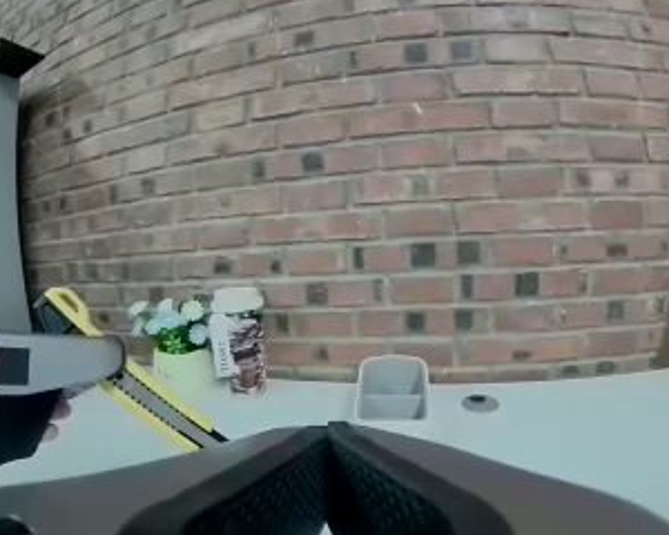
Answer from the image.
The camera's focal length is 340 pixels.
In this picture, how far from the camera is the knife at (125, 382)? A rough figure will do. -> The knife at (125, 382) lies at roughly 195 mm from the camera.
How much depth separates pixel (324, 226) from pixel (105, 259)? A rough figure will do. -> Measured from the camera, pixel (105, 259) sits behind pixel (324, 226) by 110 mm.
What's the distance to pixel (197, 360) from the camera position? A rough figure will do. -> From the lens, pixel (197, 360) is about 580 mm away.
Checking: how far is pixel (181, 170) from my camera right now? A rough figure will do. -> Seen from the camera, pixel (181, 170) lies at a depth of 626 mm.
